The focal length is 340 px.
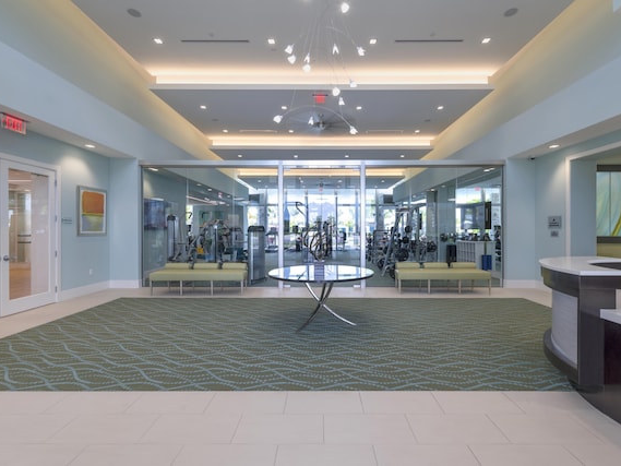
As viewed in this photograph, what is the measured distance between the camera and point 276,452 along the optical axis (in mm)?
2154

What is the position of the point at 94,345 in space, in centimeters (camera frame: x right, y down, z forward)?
(-260, 136, 423)

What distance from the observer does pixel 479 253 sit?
9999 millimetres

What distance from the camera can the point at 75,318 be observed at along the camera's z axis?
5567 millimetres

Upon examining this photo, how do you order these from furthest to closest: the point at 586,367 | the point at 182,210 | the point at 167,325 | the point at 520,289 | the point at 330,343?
the point at 182,210 > the point at 520,289 > the point at 167,325 > the point at 330,343 > the point at 586,367

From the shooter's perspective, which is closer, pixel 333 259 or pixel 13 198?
pixel 13 198

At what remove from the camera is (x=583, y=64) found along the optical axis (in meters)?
5.67

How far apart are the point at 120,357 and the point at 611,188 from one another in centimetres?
1016

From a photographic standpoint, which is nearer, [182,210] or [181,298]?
[181,298]

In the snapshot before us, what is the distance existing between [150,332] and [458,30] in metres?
7.06

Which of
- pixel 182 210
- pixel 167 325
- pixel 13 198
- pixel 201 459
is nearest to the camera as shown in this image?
pixel 201 459

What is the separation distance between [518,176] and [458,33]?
381 centimetres

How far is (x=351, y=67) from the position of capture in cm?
742

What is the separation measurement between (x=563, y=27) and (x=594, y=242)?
168 inches

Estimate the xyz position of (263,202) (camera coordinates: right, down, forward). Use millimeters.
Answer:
(-1262, -831, 9324)

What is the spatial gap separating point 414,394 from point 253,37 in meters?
6.43

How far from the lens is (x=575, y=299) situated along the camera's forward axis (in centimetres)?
273

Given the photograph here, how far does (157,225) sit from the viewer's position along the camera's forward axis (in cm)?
909

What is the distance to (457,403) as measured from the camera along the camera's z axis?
8.92 feet

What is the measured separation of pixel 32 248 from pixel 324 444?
22.8 ft

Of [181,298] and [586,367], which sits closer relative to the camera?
[586,367]

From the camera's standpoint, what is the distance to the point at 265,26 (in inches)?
239

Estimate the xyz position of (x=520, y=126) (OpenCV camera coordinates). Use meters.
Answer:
(4.67, -2.38, 7.36)
